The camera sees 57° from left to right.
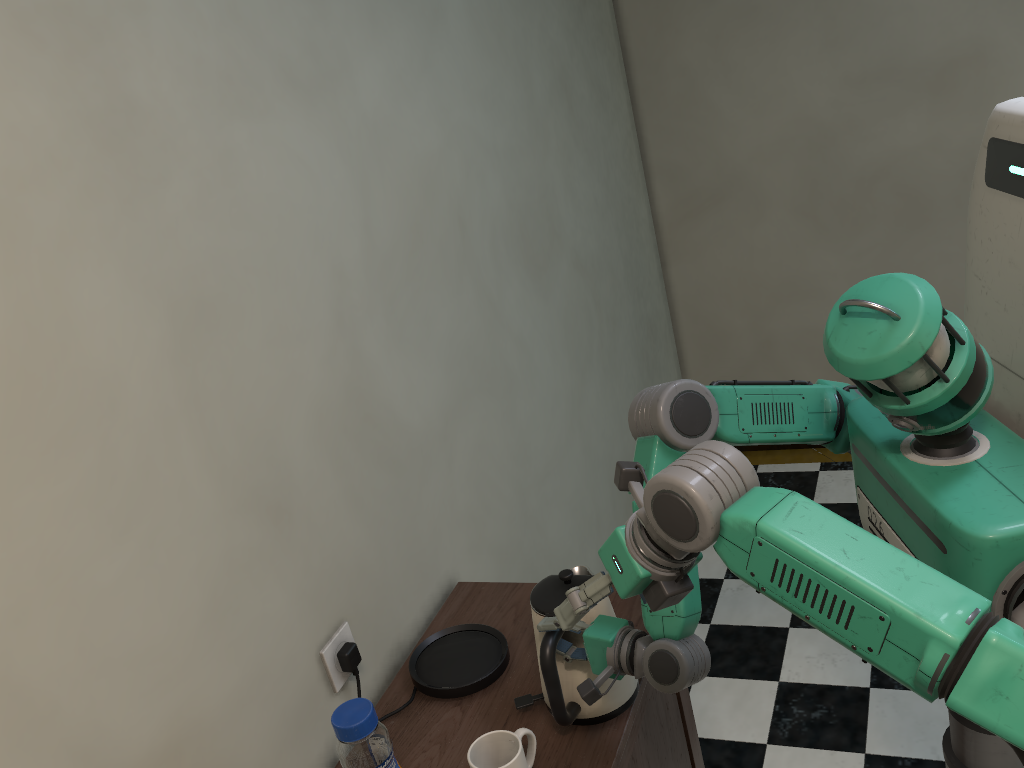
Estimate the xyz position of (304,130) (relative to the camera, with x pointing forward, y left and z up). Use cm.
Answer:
(161.2, 35.3, 43.1)

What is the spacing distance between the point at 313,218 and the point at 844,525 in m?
1.146

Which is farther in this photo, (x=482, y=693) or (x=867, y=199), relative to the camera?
(x=867, y=199)

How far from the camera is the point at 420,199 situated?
6.449ft

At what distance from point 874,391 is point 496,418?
1.214 m

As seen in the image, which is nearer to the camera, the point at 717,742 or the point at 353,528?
the point at 353,528

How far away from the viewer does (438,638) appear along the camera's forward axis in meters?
1.761

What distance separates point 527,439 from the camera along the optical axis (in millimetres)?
2381

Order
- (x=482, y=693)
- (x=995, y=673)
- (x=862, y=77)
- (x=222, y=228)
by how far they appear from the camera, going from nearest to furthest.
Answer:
(x=995, y=673) < (x=222, y=228) < (x=482, y=693) < (x=862, y=77)

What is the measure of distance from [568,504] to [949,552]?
1586 millimetres

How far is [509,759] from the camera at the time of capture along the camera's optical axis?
1.399 m

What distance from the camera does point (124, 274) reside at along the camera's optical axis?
4.031 feet

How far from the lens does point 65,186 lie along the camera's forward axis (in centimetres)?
115.4

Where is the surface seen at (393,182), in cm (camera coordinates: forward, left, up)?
(187.0, 23.4, 39.8)

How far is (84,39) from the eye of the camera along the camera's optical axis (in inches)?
47.13

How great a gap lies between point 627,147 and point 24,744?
9.231ft

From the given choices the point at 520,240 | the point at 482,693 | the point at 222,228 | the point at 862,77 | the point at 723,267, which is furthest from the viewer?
the point at 723,267

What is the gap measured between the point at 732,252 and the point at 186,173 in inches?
101.62

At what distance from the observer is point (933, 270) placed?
131.76 inches

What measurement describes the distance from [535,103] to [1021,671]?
2.219 meters

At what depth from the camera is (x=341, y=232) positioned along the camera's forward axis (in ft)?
5.549

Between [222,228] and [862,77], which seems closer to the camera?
[222,228]

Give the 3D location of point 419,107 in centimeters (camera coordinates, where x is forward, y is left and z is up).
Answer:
(199.1, 19.4, 58.1)
